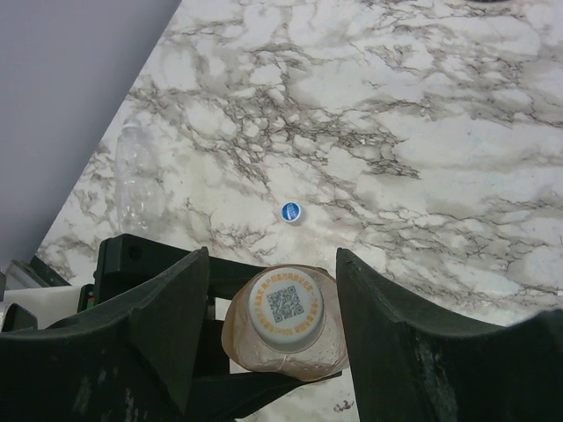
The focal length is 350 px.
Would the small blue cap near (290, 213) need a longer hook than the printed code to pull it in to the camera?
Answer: yes
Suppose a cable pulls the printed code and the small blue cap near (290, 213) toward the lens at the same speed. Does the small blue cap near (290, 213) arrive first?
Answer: no
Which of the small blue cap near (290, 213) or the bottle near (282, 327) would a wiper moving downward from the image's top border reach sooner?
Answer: the small blue cap
